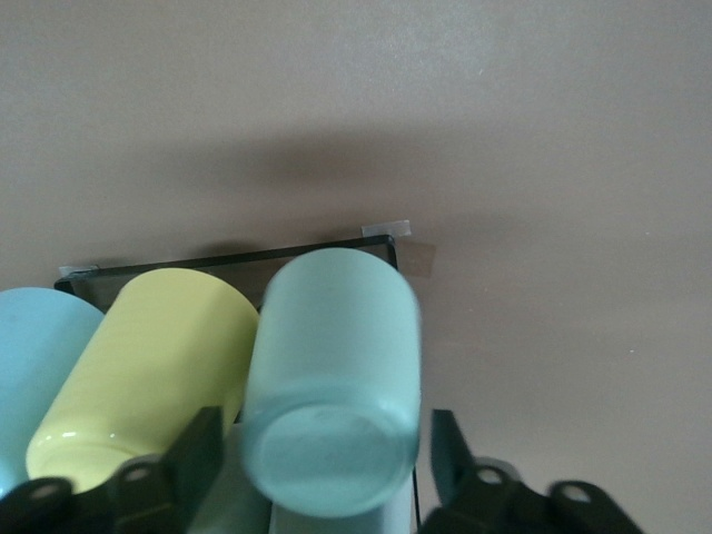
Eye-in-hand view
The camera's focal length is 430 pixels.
Q: Check the photo: how much farther is the point at x=641, y=309 than the mint-green cup at x=334, y=357?
[A] 0.16 meters
[B] 0.08 meters
A: A
Q: Estimate, in the real 3D scene, the distance from the point at x=611, y=85 to the mint-green cup at x=334, y=357.
[A] 0.32 meters
[B] 0.45 meters
[C] 0.22 meters
A: C
Q: What's the distance from my viewpoint to the yellow cup at x=145, y=368?
[A] 0.06 meters
[B] 0.09 meters
[C] 0.15 meters
A: C
